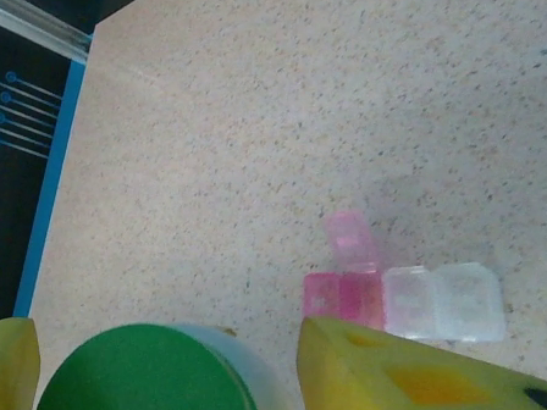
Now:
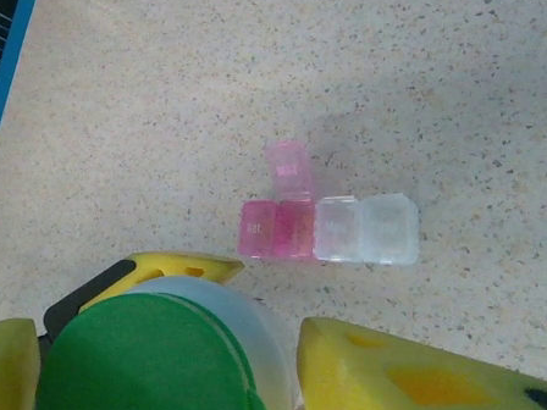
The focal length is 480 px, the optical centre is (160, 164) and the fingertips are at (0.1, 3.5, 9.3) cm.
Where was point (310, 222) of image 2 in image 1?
[378, 295]
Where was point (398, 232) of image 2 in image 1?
[479, 304]
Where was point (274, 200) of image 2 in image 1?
[336, 272]
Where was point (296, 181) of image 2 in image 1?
[358, 250]
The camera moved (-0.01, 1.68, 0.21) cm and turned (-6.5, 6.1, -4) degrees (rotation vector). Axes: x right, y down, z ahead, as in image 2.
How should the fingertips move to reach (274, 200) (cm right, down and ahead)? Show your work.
Same point in image 1: (336, 272)
Lens distortion: small
With the camera's turn undone = (336, 272) rotated by (6.5, -6.1, 4) degrees = (272, 223)
Disparity in y = 223 - 200 = 23 px
Pixels from centre = 223 - 164 = 59 px
Depth = (focal length · move down - pixels from centre · move ahead) / disparity = (480 · 1.68 - 59 · 0.21) / 23 = (806.4 - 12.39) / 23 = 794.01 / 23 = 34.5 cm
Right of the camera = (x - centre x) · depth / focal length = (274 - 160) · 34.5 / 480 = 8.2 cm
Down from the camera = (y - centre y) · depth / focal length = (200 - 164) · 34.5 / 480 = 2.6 cm
From the fingertips = (right, down, depth) - fingertips = (8.2, 2.6, 34.5) - (0.1, 3.5, 9.3) = (8.1, -0.9, 25.2) cm
Would closing now pinch that exact spot? no
